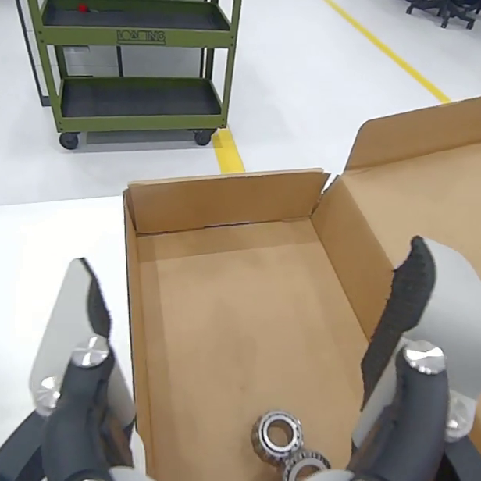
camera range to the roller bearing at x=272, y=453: 10 in
